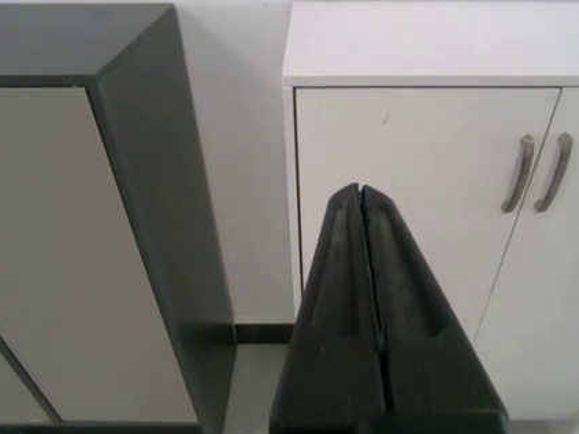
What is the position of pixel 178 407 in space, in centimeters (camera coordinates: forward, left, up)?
(72.9, 17.6, -30.4)

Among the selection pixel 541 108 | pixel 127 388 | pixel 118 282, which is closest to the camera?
pixel 541 108

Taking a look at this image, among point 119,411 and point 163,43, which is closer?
point 163,43

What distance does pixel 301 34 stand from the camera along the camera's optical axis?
47.5cm

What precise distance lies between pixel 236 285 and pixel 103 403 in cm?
31.3

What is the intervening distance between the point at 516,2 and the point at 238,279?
66.9 cm

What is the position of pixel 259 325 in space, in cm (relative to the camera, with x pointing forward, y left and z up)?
(98.8, 6.4, -23.6)

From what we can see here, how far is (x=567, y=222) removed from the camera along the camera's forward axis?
0.473 meters

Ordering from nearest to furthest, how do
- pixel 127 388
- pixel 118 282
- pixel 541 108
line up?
pixel 541 108 → pixel 118 282 → pixel 127 388

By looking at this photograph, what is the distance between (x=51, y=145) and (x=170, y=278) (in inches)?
8.93

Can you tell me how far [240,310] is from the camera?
0.972 m

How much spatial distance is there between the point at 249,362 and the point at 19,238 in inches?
23.32

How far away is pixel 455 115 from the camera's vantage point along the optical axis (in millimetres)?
398

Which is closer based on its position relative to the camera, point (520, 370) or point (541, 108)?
point (541, 108)

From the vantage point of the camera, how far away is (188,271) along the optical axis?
2.196 feet

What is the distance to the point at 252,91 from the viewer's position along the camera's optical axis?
26.48 inches

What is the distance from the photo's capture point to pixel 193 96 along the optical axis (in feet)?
2.242

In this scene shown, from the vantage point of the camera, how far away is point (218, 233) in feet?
2.769

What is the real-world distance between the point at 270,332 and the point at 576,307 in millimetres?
620

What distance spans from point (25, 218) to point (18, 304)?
0.151 m

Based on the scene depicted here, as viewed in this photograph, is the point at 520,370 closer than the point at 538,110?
No

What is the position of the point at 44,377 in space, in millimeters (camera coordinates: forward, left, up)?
(683, 357, -235)

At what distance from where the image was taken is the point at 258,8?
1.972 ft
